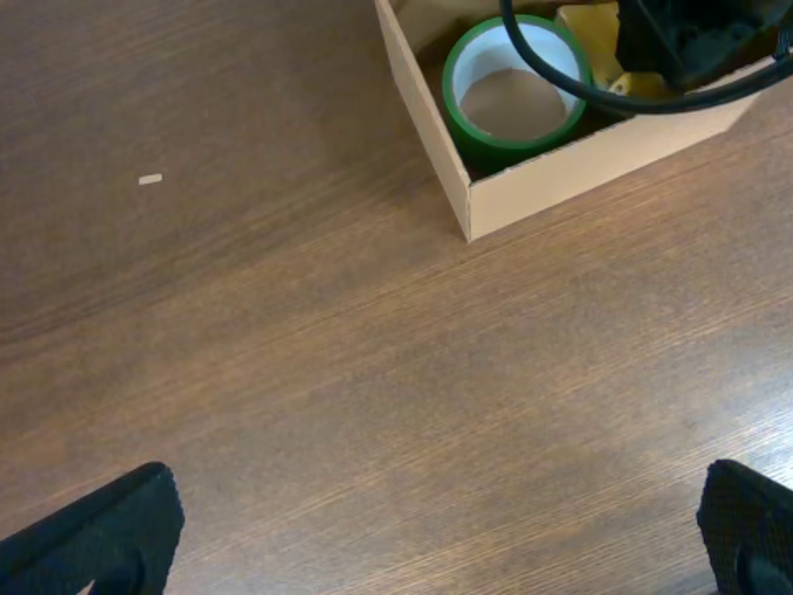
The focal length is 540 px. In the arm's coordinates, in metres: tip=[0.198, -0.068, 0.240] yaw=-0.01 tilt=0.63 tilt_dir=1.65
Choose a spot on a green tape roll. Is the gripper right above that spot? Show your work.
Green tape roll: at (484, 55)
Going straight down, the gripper lands at: (472, 419)
Error right in the image ≈ 0.009 m
Error up in the image ≈ 0.236 m
Image right, in the arm's axes = (cos(yaw), sin(yaw)) = (cos(-0.01), sin(-0.01)) = (1.000, -0.010)
Image up, in the arm's axes = (-sin(yaw), cos(yaw)) = (0.010, 1.000)
Move = error right × image right + error up × image up = 0.009 × (1.000, -0.010) + 0.236 × (0.010, 1.000) = (0.011, 0.236) m
Goal = tip + move = (0.198, -0.068) + (0.011, 0.236) = (0.209, 0.168) m
Distance to move = √(0.011² + 0.236²) = 0.236 m
Lined up (within 0.02 m)? 0.236 ≥ 0.02, so no
